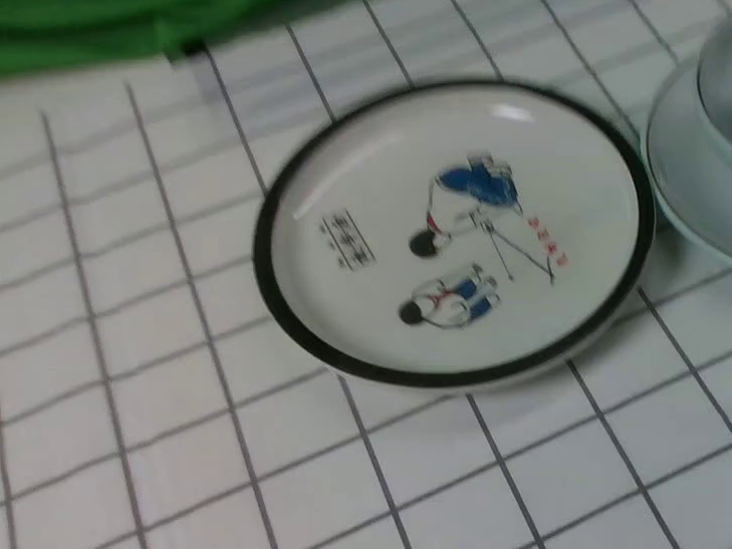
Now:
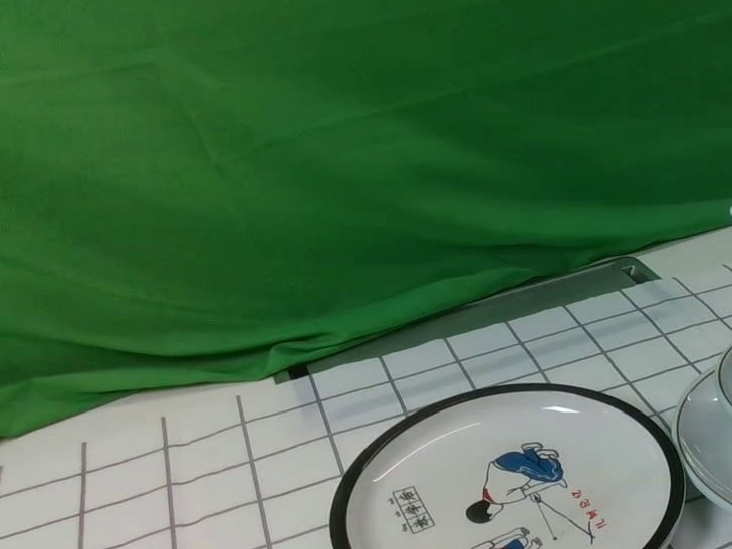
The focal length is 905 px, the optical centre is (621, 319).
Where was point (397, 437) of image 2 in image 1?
[321, 149]
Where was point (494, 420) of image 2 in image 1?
[434, 127]
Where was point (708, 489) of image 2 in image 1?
[681, 222]
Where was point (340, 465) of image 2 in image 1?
[260, 181]
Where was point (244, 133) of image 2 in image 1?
out of view
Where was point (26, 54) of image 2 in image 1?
out of view
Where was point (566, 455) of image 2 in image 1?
[520, 172]
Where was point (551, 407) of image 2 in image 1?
[501, 112]
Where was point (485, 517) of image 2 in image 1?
[431, 250]
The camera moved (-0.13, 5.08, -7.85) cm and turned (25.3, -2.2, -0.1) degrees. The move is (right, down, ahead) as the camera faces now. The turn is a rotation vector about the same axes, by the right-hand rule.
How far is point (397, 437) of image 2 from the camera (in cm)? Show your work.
Match in image 1: (321, 149)
Lens distortion: small
With the camera's turn undone = (321, 149) rotated by (-25.3, 2.2, 0.1) degrees = (355, 555)
Parallax in y = 555 - 437 = 118 px
Pixels from centre = 555 - 319 = 236 px
Depth = (focal length * move down - pixels from centre * move ahead) / parallax = (905 * 5.08 - 236 * (-7.85)) / 118 = (4597.4 - (-1852.6)) / 118 = 6450 / 118 = 54.7 cm
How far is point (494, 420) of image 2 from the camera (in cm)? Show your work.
Match in image 1: (434, 127)
Lens distortion: small
With the camera's turn undone = (434, 127) rotated by (-25.3, 2.2, 0.1) degrees = (470, 533)
Parallax in y = 533 - 420 = 113 px
Pixels from centre = 533 - 319 = 214 px
Depth = (focal length * move down - pixels from centre * move ahead) / parallax = (905 * 5.08 - 214 * (-7.85)) / 113 = (4597.4 - (-1679.9)) / 113 = 6277.3 / 113 = 55.6 cm
